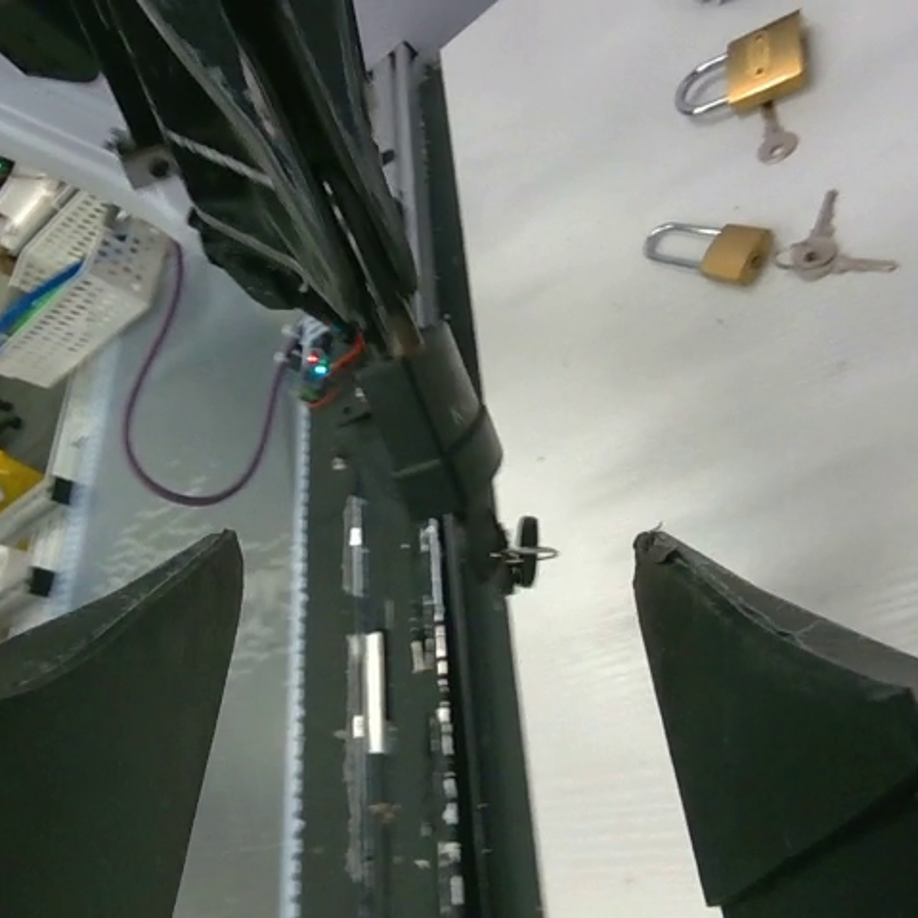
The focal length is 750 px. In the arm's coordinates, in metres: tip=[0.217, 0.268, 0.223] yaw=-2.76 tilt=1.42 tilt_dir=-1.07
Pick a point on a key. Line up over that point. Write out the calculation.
Key: at (781, 142)
Spot straight below the gripper: (769, 703)
Offset right in the image ≈ 0.065 m
Offset up in the image ≈ 0.279 m
Image right, in the arm's axes = (cos(yaw), sin(yaw)) = (cos(-2.76), sin(-2.76)) = (-0.928, -0.372)
Image up, in the arm's axes = (-sin(yaw), cos(yaw)) = (0.372, -0.928)
Move = offset right × image right + offset up × image up = 0.065 × (-0.928, -0.372) + 0.279 × (0.372, -0.928) = (0.043, -0.283) m
Target = tip + move = (0.217, 0.268) + (0.043, -0.283) = (0.260, -0.015) m
Distance to move = √(0.043² + (-0.283)²) = 0.286 m
Already lined up (within 0.02 m)? 0.286 ≥ 0.02, so no
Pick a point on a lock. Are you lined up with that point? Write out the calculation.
Lock: at (735, 259)
Spot straight below the gripper: (769, 703)
Offset right in the image ≈ 0.030 m (measured in the arm's xy plane; from this camera angle, the point appears left of the landing spot)
Offset up in the image ≈ 0.208 m
Image right, in the arm's axes = (cos(yaw), sin(yaw)) = (cos(-2.76), sin(-2.76)) = (-0.928, -0.372)
Image up, in the arm's axes = (-sin(yaw), cos(yaw)) = (0.372, -0.928)
Move = offset right × image right + offset up × image up = 0.030 × (-0.928, -0.372) + 0.208 × (0.372, -0.928) = (0.050, -0.204) m
Target = tip + move = (0.217, 0.268) + (0.050, -0.204) = (0.267, 0.064) m
Distance to move = √(0.050² + (-0.204)²) = 0.210 m
Lined up (within 0.02 m)? 0.210 ≥ 0.02, so no
